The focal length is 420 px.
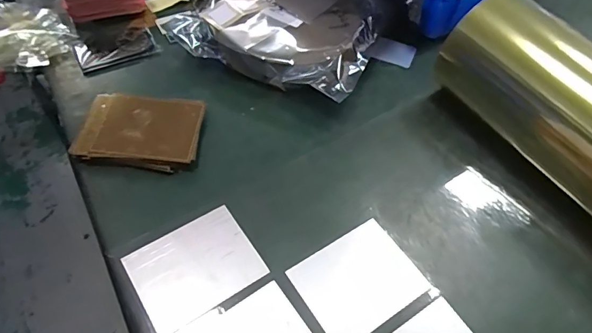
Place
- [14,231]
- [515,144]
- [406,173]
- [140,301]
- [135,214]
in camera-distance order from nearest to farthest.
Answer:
[140,301] < [135,214] < [406,173] < [515,144] < [14,231]

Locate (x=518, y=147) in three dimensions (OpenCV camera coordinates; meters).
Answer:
(0.252, -0.021, 0.478)

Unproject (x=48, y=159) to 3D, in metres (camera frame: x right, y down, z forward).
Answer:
(-0.735, -0.021, 1.269)

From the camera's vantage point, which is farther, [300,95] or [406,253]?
[300,95]

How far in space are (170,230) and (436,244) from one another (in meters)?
0.240

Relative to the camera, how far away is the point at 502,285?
36.1 centimetres

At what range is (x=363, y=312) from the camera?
0.349 metres

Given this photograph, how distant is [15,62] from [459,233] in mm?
508

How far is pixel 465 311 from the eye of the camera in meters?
0.348

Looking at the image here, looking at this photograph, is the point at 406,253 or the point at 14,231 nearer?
the point at 406,253

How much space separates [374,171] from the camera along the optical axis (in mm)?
427

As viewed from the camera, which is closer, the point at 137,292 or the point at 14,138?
the point at 137,292

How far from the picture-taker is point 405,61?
1.758ft

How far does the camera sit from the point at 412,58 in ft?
1.773

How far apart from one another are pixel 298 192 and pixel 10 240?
1079mm

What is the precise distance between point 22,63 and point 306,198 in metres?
0.357

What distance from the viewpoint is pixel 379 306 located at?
0.352 meters

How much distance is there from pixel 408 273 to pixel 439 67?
0.824ft

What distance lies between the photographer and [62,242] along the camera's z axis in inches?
46.32

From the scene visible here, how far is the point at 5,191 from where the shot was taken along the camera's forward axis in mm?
1226

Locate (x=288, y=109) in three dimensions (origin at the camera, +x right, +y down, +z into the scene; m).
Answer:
(-0.009, -0.064, 0.477)

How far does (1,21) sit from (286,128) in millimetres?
376

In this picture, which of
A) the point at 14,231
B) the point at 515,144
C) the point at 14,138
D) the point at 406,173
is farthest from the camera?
the point at 14,138
